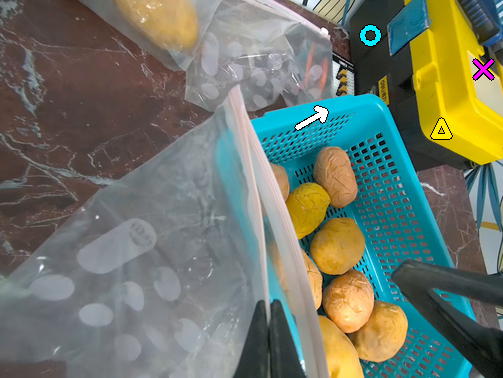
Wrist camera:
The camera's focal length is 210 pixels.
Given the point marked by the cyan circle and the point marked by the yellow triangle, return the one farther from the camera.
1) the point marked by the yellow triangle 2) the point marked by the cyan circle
2) the point marked by the cyan circle
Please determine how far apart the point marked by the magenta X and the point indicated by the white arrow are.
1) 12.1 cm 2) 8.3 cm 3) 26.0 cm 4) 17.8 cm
3) 26.0 cm
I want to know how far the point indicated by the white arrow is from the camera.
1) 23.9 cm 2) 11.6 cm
1) 23.9 cm
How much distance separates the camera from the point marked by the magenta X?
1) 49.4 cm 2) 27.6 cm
2) 27.6 cm
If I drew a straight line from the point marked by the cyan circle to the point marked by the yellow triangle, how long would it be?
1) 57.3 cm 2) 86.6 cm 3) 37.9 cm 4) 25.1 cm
4) 25.1 cm
